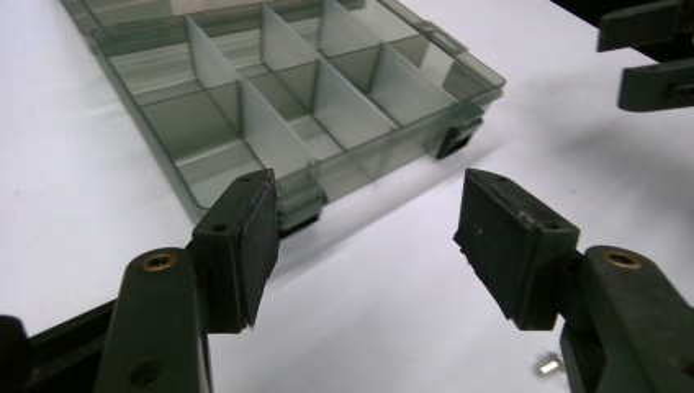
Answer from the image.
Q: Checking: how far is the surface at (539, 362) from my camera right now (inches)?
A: 6.3 inches
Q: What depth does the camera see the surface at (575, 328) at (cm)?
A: 6.8 centimeters
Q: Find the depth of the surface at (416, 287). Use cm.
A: 17.1 centimeters
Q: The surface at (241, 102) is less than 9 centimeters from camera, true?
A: no
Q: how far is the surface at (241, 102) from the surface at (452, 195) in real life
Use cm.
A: 12.9 centimeters
